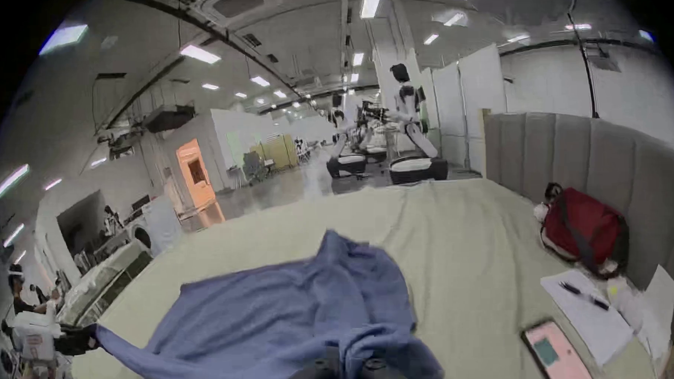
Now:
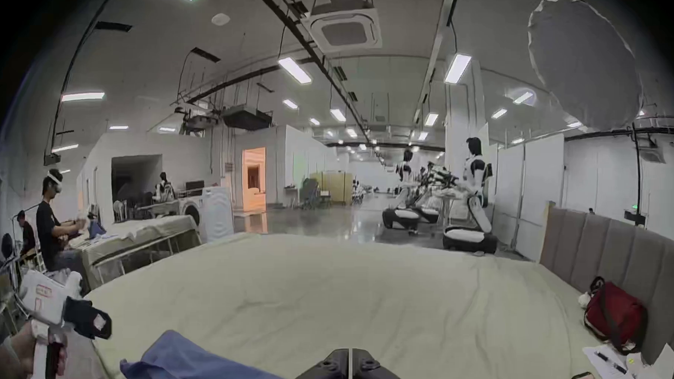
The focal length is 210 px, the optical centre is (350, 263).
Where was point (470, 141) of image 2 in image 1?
[394, 69]
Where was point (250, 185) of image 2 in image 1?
[196, 180]
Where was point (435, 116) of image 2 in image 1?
[361, 55]
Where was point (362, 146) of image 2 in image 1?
[295, 104]
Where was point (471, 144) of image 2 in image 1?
[396, 72]
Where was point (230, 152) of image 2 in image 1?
[164, 156]
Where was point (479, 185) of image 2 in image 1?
[412, 111]
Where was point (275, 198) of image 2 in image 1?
[222, 184]
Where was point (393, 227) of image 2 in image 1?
[341, 176]
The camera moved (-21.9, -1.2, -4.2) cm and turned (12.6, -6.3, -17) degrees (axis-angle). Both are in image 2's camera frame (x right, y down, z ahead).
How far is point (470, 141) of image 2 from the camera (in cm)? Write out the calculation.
Match in image 1: (394, 69)
Lens distortion: too large to triangulate
Depth by eye ≈ 205.8 cm
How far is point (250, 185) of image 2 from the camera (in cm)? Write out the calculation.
Match in image 1: (196, 180)
Lens distortion: too large to triangulate
Depth by eye ≈ 715.8 cm
